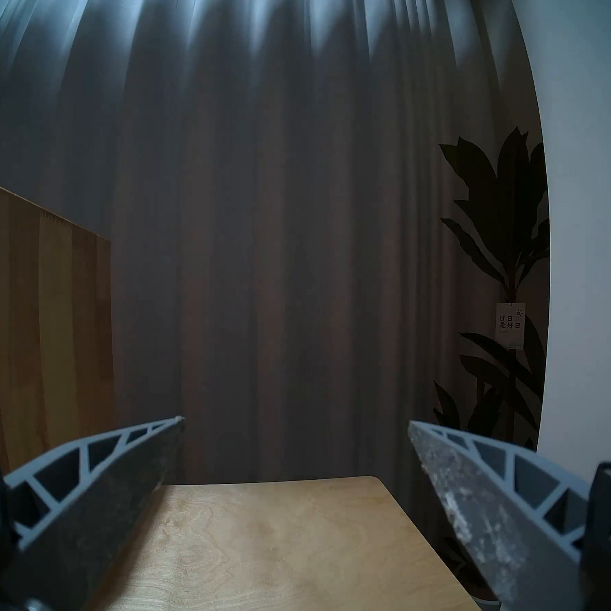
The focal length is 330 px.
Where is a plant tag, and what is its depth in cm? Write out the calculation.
Pixel: (508, 312)
Endpoints: (509, 348), (510, 302)
Size in pixels = sqrt((510 - 509)**2 + (348 - 302)**2) = 46 px
Physical size ~ 12.5 cm
Distance = focal length * physical size / size in pixels = 330 * 12.5 / 46 = 89.7 cm
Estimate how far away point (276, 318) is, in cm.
103.7
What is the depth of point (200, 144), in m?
0.998
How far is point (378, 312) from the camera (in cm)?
108.5
